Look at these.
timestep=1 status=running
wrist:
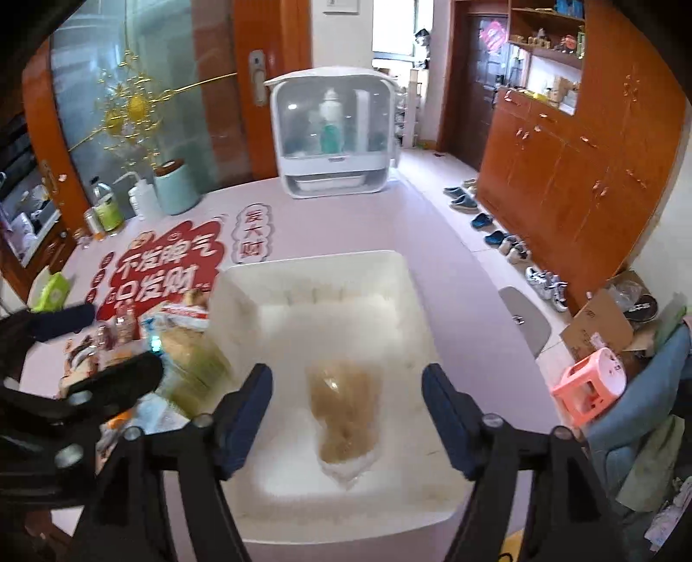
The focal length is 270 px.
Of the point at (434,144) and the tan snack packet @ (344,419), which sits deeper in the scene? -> point at (434,144)
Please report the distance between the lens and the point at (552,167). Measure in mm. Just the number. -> 1098
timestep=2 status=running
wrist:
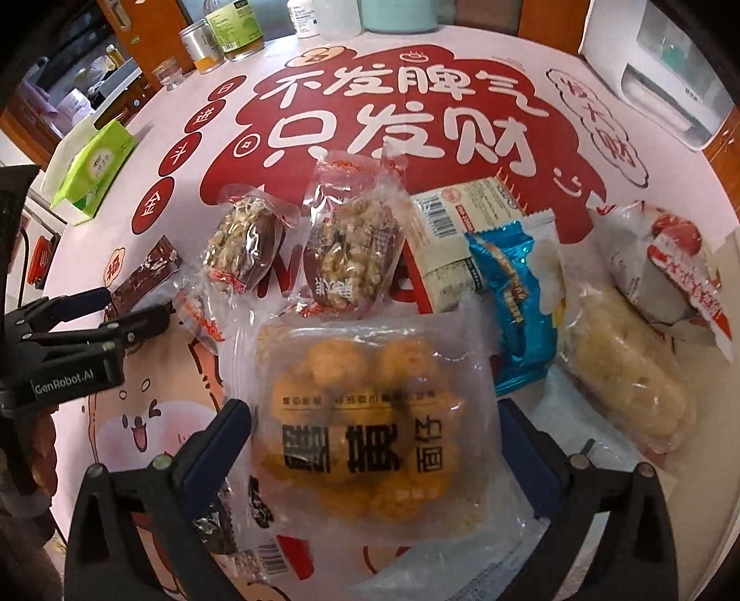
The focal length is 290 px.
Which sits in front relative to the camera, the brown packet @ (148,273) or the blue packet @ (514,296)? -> blue packet
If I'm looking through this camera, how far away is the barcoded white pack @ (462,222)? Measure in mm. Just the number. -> 127
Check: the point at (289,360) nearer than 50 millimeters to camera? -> Nope
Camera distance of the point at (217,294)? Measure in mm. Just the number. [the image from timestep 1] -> 297
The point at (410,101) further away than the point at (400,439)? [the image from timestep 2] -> Yep
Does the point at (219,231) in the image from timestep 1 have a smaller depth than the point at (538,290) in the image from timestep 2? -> Nope
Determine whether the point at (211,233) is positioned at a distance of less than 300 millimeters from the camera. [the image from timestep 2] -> Yep
